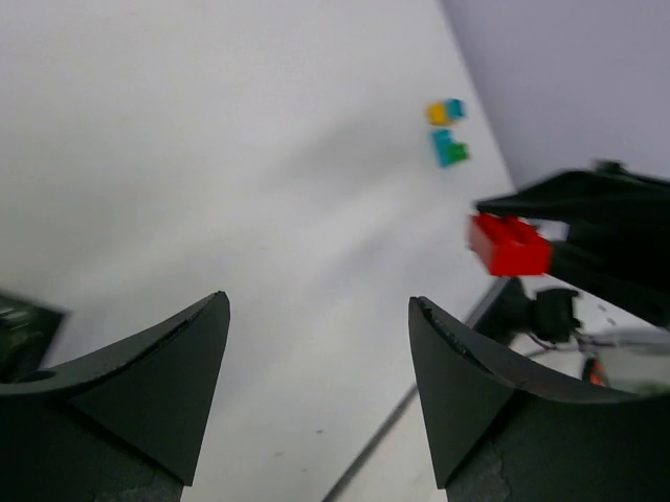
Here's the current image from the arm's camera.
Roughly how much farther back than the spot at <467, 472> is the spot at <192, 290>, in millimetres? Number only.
315
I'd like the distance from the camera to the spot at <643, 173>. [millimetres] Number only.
738
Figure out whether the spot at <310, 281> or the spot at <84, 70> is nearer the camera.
spot at <84, 70>
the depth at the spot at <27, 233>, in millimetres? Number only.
324
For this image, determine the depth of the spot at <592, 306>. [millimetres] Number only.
603
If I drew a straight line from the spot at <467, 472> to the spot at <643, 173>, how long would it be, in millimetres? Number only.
865
